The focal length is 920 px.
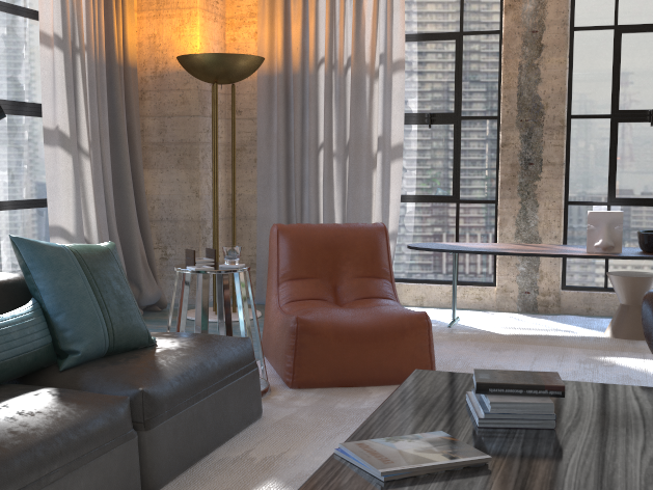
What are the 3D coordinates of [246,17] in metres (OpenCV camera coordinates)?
(-0.64, -1.82, 7.35)

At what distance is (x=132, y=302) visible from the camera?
3465 millimetres

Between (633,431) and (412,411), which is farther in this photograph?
(412,411)

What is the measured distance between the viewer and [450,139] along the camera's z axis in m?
7.02

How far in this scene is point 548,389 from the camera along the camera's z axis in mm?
2756

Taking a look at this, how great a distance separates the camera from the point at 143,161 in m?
7.15

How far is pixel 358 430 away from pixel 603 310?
448cm

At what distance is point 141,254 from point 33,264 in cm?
336

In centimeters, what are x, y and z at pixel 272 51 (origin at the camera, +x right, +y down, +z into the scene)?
(-42, -150, 716)

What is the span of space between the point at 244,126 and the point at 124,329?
4.28 meters

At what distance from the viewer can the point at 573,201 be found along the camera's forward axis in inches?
267

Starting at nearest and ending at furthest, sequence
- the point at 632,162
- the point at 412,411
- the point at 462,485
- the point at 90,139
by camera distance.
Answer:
the point at 462,485 → the point at 412,411 → the point at 90,139 → the point at 632,162

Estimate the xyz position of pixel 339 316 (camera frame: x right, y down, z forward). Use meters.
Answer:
(0.07, 0.35, 4.54)

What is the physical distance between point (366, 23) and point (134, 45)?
1.72 meters

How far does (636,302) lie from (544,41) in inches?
80.9

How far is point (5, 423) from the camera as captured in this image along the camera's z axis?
248 cm

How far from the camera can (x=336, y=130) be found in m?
6.99

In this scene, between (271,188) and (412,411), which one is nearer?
(412,411)

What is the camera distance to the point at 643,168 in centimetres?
663

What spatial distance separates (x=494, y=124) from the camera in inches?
272

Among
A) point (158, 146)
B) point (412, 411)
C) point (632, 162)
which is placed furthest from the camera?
point (158, 146)

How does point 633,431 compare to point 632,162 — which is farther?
point 632,162

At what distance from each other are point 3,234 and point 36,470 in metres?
3.58
